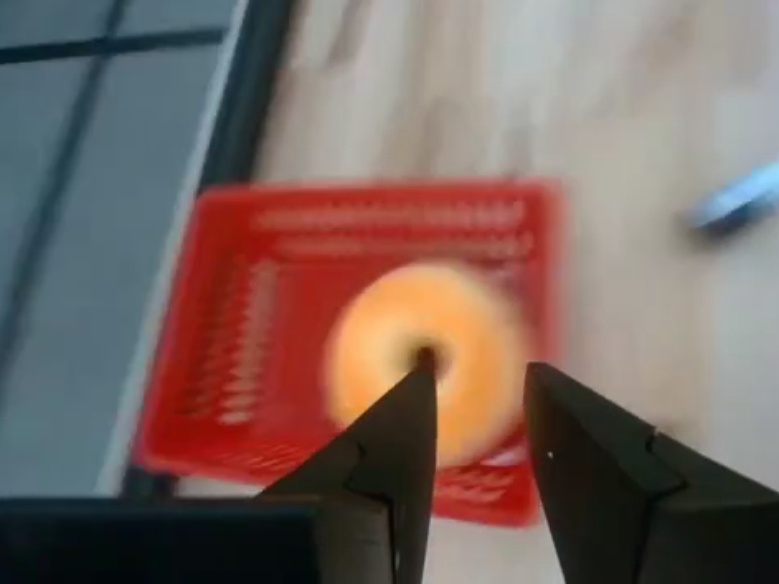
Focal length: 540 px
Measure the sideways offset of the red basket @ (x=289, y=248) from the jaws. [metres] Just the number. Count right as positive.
-0.07
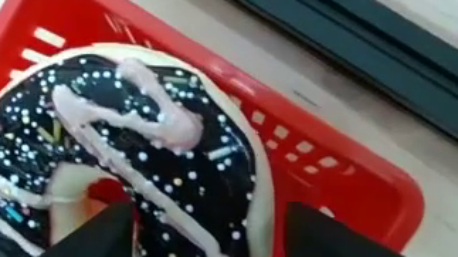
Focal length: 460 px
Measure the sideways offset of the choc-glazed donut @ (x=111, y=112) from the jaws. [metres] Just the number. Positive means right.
-0.02
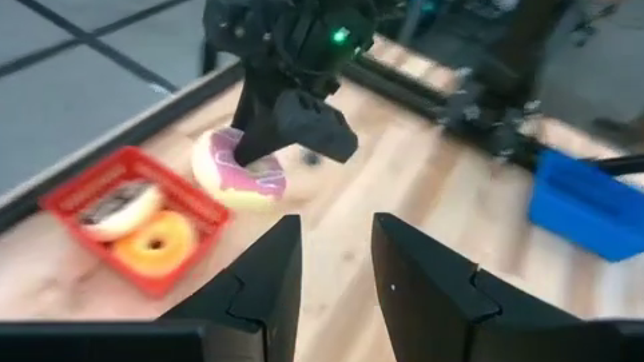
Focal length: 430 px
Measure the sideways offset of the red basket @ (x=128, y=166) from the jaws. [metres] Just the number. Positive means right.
-0.20
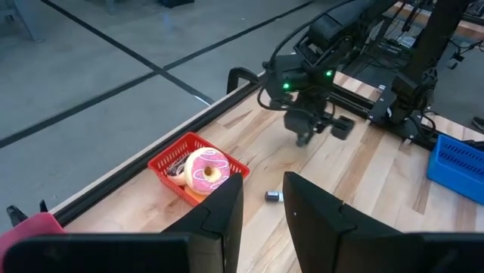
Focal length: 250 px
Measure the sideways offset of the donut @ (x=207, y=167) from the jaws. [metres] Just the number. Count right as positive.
-0.07
